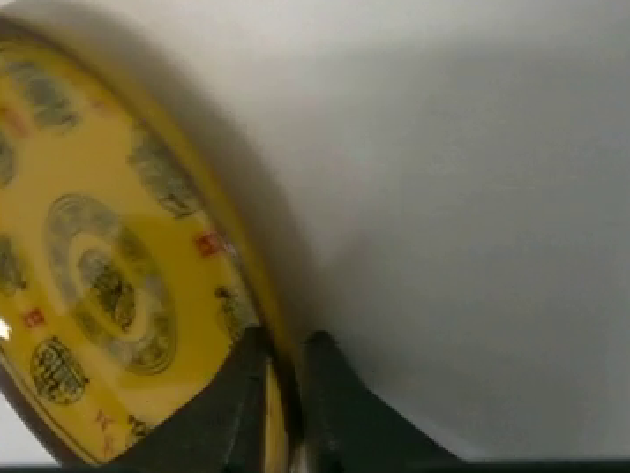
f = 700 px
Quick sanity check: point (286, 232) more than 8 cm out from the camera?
yes
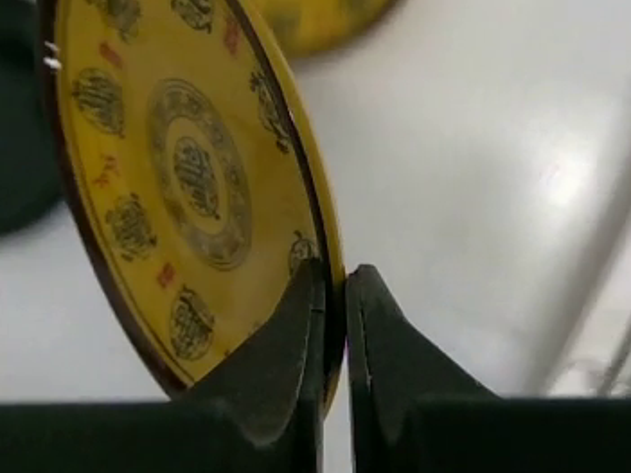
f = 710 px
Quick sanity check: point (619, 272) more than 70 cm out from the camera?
no
